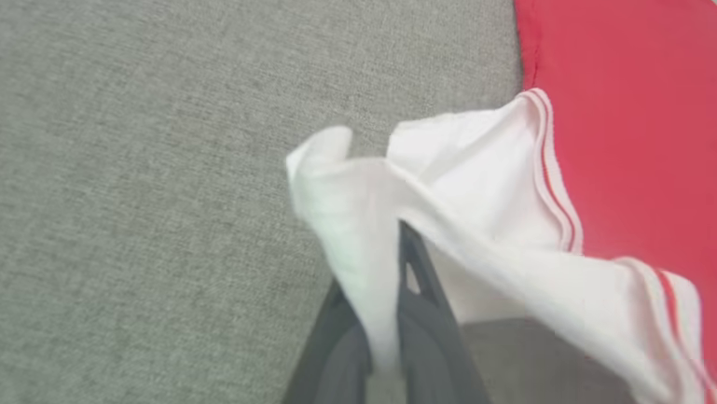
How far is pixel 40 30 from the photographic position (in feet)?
0.559

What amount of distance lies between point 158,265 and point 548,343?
0.127 m

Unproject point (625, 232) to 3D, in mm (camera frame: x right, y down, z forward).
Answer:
(110, 13, 178)

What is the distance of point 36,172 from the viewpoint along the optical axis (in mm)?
142

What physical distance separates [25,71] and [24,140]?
1.15 inches

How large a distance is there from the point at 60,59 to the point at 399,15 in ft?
0.466

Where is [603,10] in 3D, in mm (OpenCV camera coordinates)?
(161, -126, 284)

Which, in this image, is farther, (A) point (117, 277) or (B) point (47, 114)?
(B) point (47, 114)

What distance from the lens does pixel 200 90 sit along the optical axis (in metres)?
0.169

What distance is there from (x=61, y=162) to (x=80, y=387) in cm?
6.7

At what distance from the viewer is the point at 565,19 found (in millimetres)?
260

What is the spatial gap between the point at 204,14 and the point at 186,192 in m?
0.086

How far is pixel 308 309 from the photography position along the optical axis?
138 mm

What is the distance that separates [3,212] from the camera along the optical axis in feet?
0.443

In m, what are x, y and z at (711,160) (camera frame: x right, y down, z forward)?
(0.190, -0.023, 0.226)

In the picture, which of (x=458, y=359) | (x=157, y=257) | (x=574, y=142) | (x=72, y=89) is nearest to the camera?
(x=458, y=359)

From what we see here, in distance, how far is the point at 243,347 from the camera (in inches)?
5.13

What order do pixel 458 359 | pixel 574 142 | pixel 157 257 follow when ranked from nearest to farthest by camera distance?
pixel 458 359 → pixel 157 257 → pixel 574 142

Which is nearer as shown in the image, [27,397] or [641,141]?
[27,397]

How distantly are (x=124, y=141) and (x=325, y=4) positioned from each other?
0.111 metres

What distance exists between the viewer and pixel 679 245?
0.606ft

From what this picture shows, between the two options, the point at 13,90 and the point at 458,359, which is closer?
the point at 458,359

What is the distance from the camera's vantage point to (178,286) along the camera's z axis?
134mm
